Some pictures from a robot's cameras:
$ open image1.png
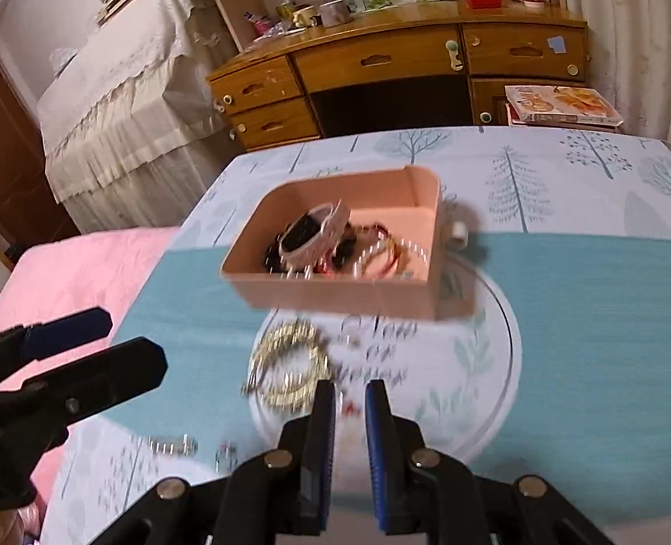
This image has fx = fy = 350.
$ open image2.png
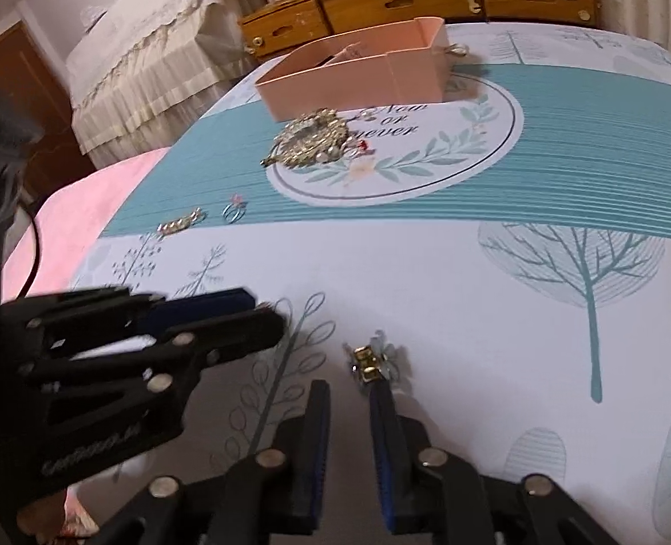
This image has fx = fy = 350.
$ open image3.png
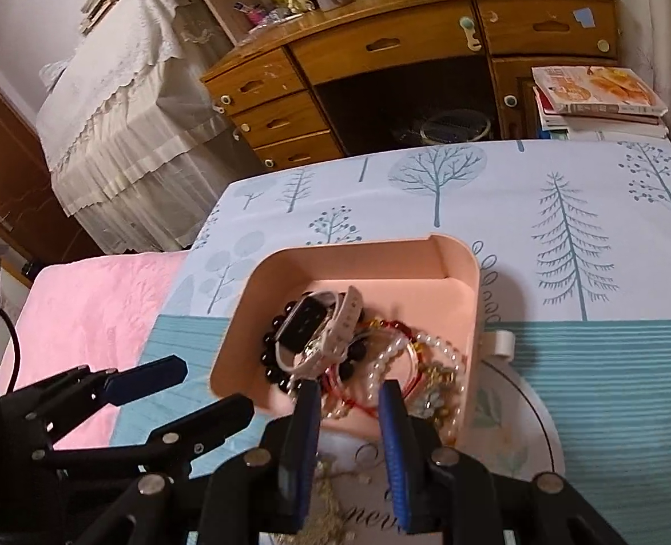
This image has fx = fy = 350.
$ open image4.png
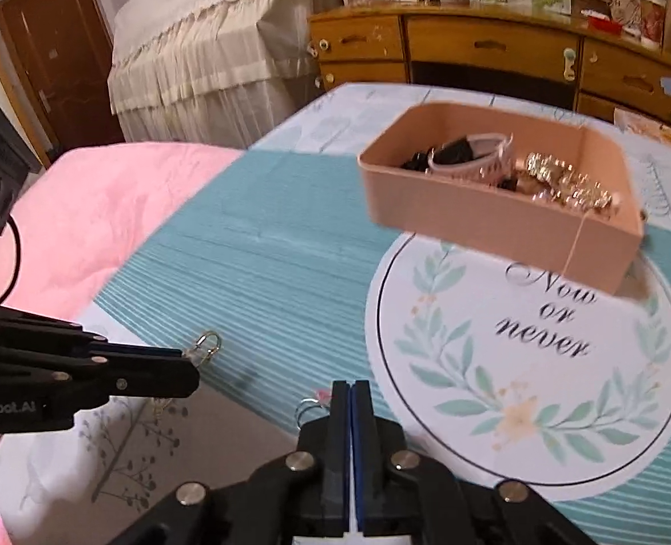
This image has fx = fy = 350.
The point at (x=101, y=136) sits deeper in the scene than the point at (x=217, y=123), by 101.4 cm.
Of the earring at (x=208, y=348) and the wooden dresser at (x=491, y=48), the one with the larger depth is the wooden dresser.
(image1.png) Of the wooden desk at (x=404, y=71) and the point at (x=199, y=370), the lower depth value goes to the point at (x=199, y=370).
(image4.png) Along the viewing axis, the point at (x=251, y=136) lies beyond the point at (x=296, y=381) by 119.1 cm.
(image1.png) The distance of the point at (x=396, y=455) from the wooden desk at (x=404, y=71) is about 100.7 cm.
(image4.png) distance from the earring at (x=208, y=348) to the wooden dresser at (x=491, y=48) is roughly 98.4 cm
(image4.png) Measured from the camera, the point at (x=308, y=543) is 11.4 cm away.
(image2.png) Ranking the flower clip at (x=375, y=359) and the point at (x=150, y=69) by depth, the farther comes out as the point at (x=150, y=69).
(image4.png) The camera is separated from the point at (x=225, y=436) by 15.6 cm.
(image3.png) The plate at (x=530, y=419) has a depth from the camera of 17.0 cm.
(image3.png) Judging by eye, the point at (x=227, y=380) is 24.5 cm from the camera.
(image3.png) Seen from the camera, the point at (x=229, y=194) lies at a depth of 47.6 cm.
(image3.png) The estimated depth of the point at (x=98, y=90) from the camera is 109.6 cm.
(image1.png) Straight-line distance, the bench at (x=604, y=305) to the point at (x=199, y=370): 33.7 cm.
